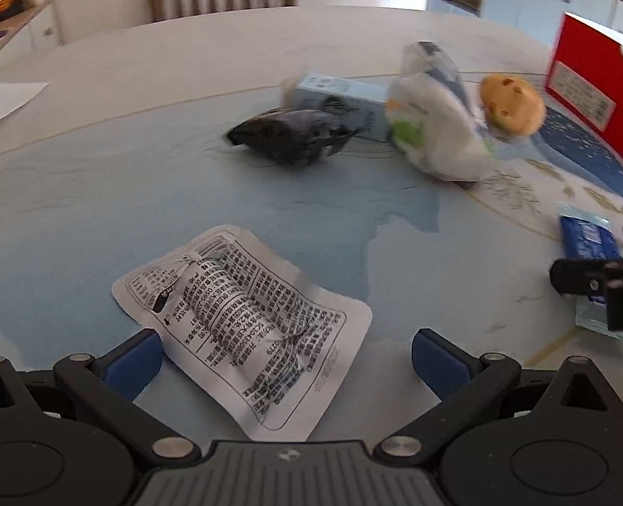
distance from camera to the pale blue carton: 0.255 m.
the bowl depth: Not found.
